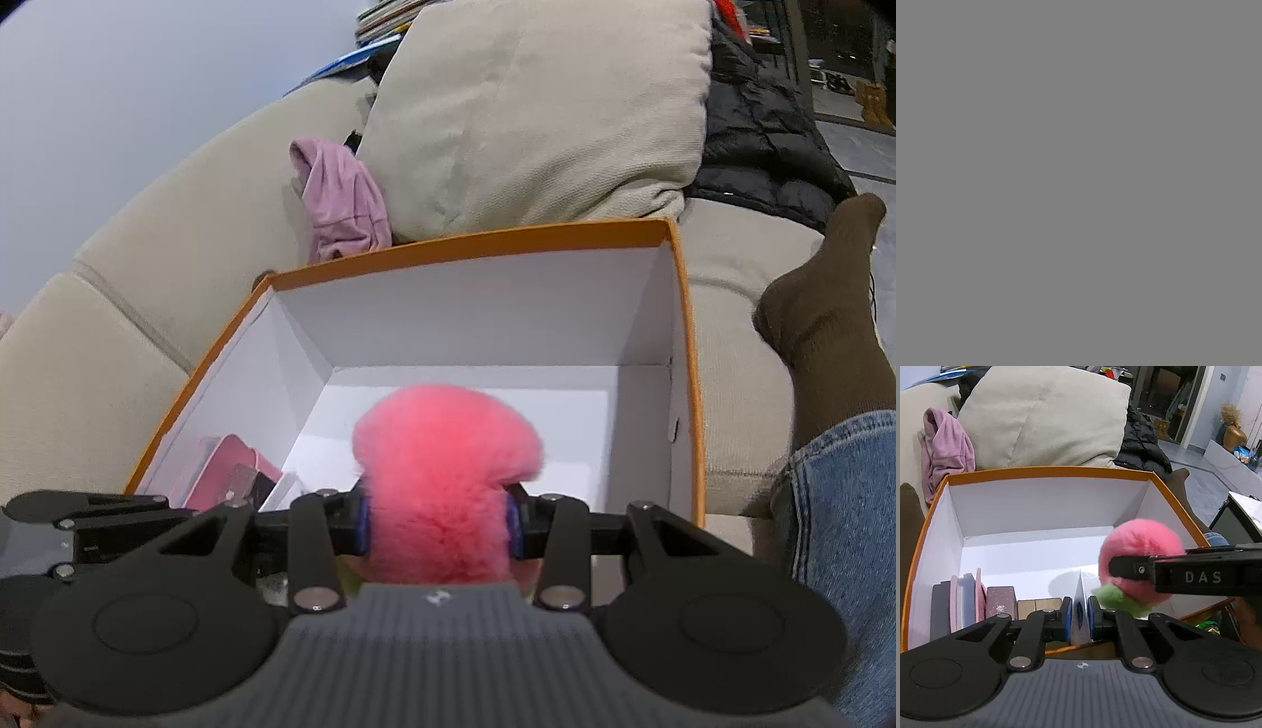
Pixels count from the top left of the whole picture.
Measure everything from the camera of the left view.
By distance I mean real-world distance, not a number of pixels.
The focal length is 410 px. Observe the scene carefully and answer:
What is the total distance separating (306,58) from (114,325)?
830mm

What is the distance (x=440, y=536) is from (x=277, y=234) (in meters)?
0.512

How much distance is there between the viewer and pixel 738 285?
29.4 cm

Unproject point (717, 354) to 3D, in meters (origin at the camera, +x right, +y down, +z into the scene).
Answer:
(0.207, -0.017, 0.267)

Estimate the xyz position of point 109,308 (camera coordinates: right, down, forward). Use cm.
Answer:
(-37.4, -7.7, 35.6)

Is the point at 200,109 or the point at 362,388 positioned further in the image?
the point at 200,109

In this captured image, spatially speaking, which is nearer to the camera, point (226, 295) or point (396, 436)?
point (396, 436)

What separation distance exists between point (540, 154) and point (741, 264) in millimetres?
221

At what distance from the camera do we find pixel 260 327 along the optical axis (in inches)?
12.44

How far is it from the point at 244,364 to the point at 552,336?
232 mm

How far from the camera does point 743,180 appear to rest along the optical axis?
0.346 metres

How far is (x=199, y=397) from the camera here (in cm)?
26.5

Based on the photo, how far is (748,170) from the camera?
0.345 meters

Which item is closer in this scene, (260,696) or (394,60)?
(260,696)

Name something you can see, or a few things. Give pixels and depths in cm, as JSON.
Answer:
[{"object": "pink fluffy plush", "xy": [444, 466], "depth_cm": 11.2}]

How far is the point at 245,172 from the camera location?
489mm

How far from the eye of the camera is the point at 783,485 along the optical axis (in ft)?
0.588

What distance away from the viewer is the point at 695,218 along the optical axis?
0.358 meters
